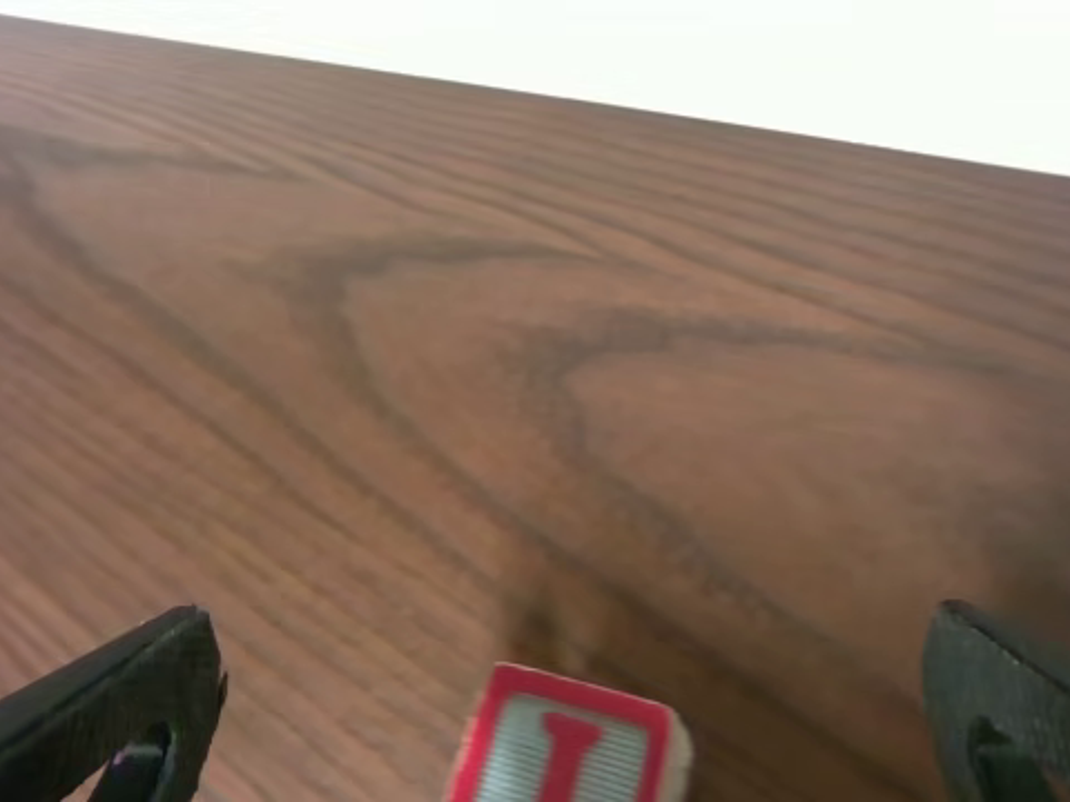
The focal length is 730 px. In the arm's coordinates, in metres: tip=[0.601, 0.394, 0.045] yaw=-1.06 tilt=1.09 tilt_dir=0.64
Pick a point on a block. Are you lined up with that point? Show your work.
Block: pixel (574, 742)
Spot straight below the gripper: (581, 691)
Error right in the image ≈ -0.001 m
Error up in the image ≈ -0.006 m
Image right, in the arm's axes = (cos(yaw), sin(yaw)) = (cos(-1.06), sin(-1.06)) = (0.489, -0.872)
Image up, in the arm's axes = (-sin(yaw), cos(yaw)) = (0.872, 0.489)
Move = error right × image right + error up × image up = -0.001 × (0.489, -0.872) + (-0.006) × (0.872, 0.489) = (-0.006, -0.002) m
Target = tip + move = (0.601, 0.394) + (-0.006, -0.002) = (0.595, 0.392) m
Length of the move = √((-0.006)² + (-0.002)²) = 0.006 m
Lined up (within 0.02 m)? 0.006 < 0.02, so yes
